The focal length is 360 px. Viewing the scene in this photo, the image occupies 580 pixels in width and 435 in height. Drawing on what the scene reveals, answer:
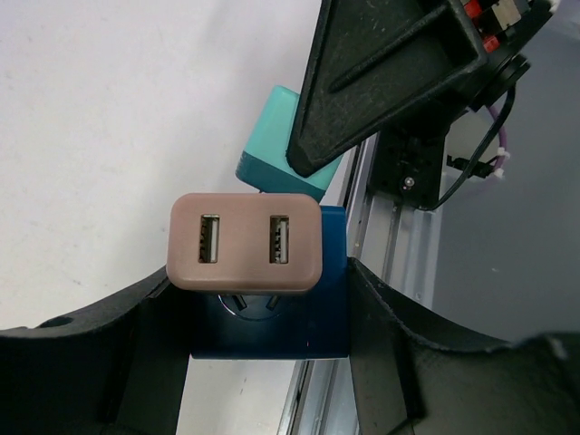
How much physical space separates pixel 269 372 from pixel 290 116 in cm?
19.8

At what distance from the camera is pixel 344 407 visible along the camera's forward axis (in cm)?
26.4

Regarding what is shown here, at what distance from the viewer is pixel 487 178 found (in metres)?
0.370

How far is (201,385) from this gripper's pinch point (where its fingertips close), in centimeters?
15.9

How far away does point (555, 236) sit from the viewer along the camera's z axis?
0.352 m

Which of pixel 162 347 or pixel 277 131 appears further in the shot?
pixel 277 131

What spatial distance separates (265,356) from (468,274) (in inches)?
10.27

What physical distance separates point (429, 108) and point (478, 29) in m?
0.208

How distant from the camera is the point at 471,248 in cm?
33.3

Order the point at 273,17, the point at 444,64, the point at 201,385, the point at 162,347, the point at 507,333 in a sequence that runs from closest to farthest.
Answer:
the point at 162,347 → the point at 444,64 → the point at 201,385 → the point at 507,333 → the point at 273,17

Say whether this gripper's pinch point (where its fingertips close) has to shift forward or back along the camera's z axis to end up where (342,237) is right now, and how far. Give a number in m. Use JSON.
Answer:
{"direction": "back", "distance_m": 0.019}

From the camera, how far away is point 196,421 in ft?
0.810

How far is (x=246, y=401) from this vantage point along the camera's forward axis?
10.11 inches

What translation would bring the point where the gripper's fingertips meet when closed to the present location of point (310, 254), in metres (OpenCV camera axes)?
(0.012, -0.009, -0.057)

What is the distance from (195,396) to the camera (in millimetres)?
253

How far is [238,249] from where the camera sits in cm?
9.2

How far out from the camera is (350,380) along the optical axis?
0.892 ft

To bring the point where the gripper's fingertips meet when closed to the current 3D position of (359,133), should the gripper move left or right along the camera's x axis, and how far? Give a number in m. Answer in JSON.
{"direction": "right", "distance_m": 0.035}

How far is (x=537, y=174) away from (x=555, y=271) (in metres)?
0.110

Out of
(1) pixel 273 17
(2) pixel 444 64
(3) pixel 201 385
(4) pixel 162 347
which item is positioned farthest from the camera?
(1) pixel 273 17

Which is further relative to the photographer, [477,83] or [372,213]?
[372,213]

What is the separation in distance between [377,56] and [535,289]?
30.1 centimetres

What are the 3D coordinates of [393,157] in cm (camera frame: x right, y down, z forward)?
(10.3, -6.2, 34.9)

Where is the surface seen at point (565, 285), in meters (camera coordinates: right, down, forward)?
(0.262, 0.063, 0.332)

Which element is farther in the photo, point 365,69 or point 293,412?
point 293,412

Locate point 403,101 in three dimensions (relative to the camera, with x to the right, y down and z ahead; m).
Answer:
(0.045, -0.046, 0.138)

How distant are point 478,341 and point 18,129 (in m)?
0.387
